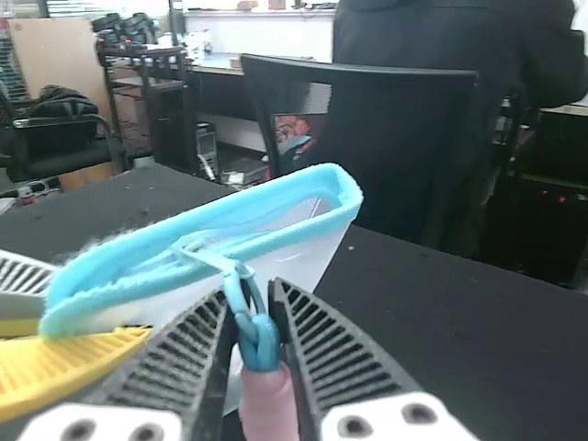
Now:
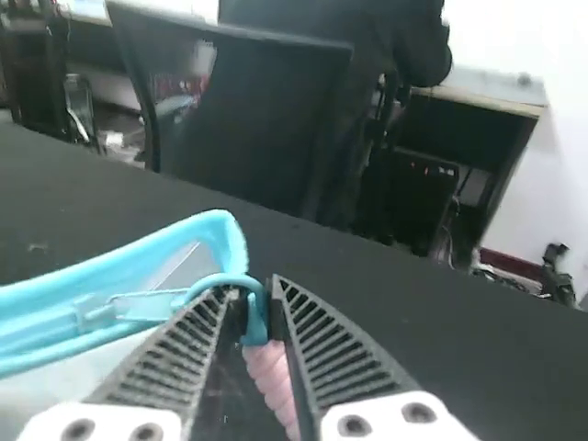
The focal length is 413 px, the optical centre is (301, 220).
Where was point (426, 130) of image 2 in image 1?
[559, 153]
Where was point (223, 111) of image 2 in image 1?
[341, 145]
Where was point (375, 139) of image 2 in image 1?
[501, 165]
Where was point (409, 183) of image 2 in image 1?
[540, 212]
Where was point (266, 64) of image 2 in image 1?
[384, 97]
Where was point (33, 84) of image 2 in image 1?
[172, 133]
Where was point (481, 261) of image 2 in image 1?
out of view
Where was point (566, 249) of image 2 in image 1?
out of view
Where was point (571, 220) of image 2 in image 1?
out of view
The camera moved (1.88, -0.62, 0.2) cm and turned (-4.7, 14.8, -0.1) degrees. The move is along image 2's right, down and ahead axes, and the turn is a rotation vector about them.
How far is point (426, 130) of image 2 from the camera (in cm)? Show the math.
In image 1: (559, 153)
Lens distortion: small
With the camera's turn undone = (559, 153) rotated by (4.7, -14.8, 0.1) degrees = (432, 128)
Parallax in x = 432 - 426 = 6 px, too small to triangulate
Depth ≈ 155.5 cm
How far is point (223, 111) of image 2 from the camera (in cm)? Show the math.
In image 1: (341, 145)
Lens distortion: small
With the camera's turn undone = (341, 145) rotated by (4.7, -14.8, 0.1) degrees = (233, 108)
Parallax in x = 233 - 223 = 10 px
Pixels from centre = 233 - 301 = -68 px
Depth = (focal length × move right - pixels from centre × move ahead) / parallax = (413 × 1.88 - (-68) × 0.2) / 10 = (776.44 - (-13.6)) / 10 = 790.04 / 10 = 79.0 cm
